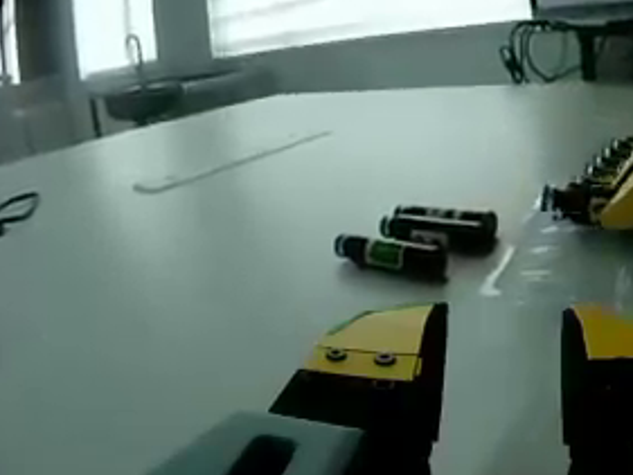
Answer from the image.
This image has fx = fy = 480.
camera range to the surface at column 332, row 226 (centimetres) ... 36.8
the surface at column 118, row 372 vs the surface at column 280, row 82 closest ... surface at column 118, row 372
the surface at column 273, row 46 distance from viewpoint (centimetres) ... 206.7
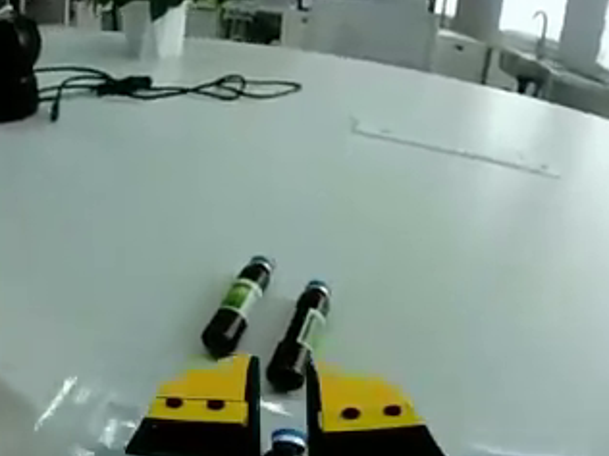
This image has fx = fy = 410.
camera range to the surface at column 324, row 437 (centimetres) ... 7.8
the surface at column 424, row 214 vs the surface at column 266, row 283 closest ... surface at column 266, row 283
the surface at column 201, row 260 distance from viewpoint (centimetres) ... 25.8
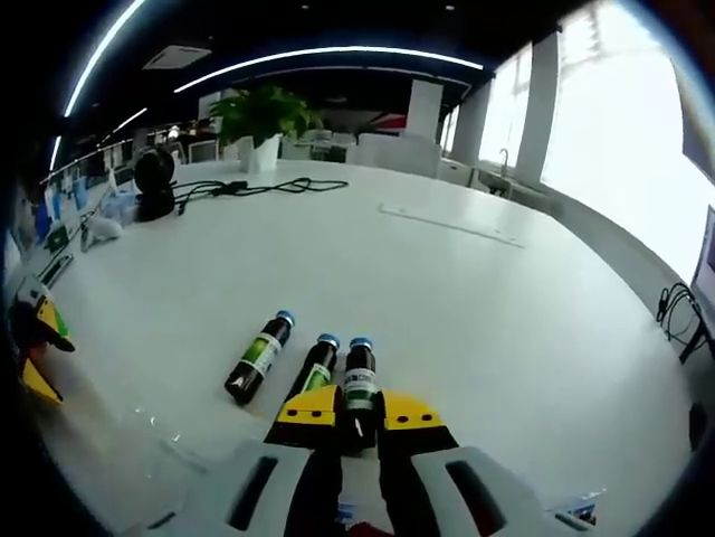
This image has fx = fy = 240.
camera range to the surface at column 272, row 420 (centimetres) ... 10.4
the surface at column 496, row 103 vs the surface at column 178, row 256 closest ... surface at column 178, row 256
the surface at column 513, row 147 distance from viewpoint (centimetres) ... 210.3
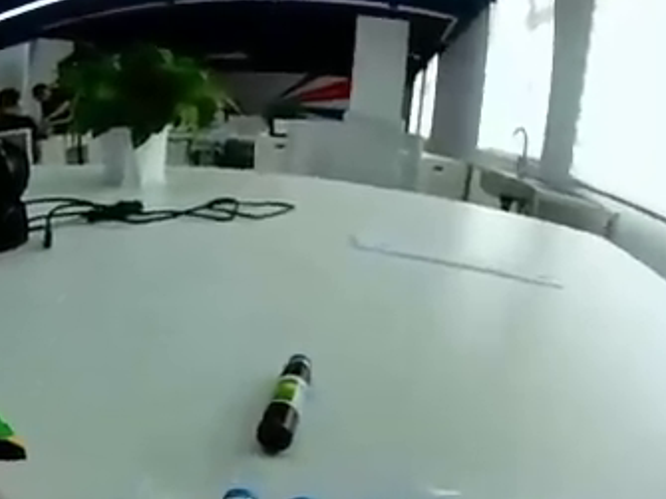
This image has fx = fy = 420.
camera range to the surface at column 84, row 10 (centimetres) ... 432.5
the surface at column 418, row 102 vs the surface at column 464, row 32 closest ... surface at column 464, row 32
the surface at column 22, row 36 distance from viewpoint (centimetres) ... 425.3
